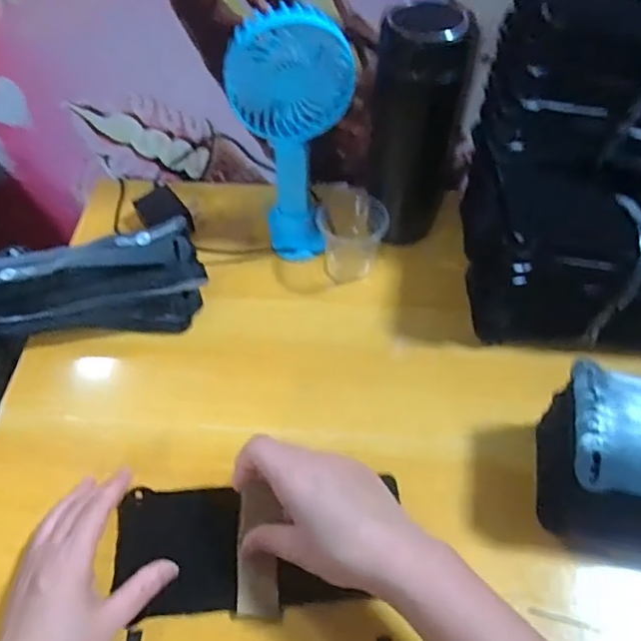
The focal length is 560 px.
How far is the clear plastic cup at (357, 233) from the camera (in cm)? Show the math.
Endpoints: (344, 183), (344, 283)
Physical span ≈ 9.7 cm
Span in pixels = 283 - 183 = 100 px
Distance from the camera = focal length × physical span / span in pixels = 560 × 9.7 / 100 = 54.3 cm
